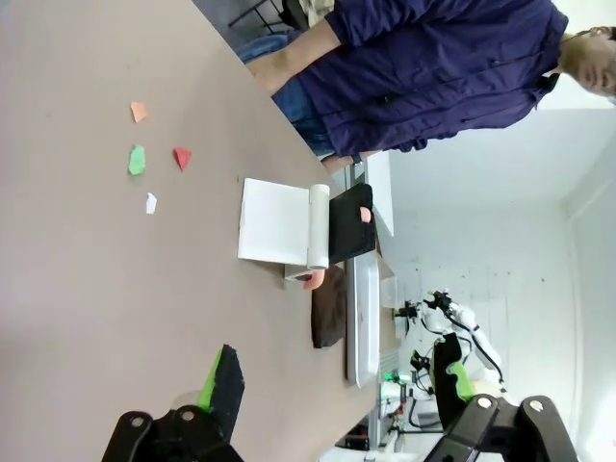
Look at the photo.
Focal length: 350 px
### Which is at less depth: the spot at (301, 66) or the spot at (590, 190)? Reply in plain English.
That would be the spot at (301, 66).

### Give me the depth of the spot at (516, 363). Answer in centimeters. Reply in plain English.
306 cm, roughly.

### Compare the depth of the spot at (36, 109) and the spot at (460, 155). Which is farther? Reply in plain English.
Probably the spot at (460, 155).

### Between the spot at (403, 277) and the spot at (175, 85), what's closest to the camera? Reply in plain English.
The spot at (175, 85) is closest.

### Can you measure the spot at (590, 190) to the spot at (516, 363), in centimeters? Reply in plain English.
196 cm or so.

